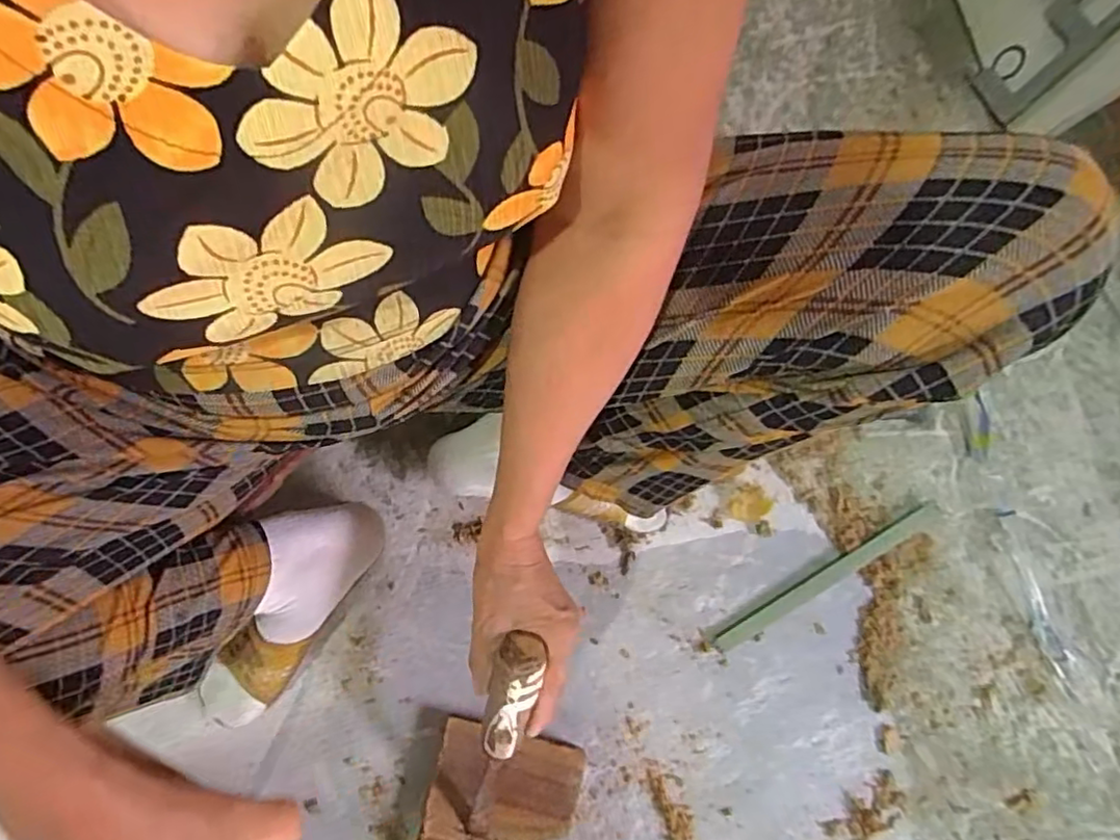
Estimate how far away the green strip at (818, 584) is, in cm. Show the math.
Endpoints: (707, 649), (935, 507)
Actual size: about 26.1 cm
Apparent size = sqrt((935 - 707)^2 + (649 - 507)^2) = 269 px
Focal length: about 660 px
Distance from the camera = focal length * actual size / apparent size = 660 * 26.1 / 269 = 64.0 cm
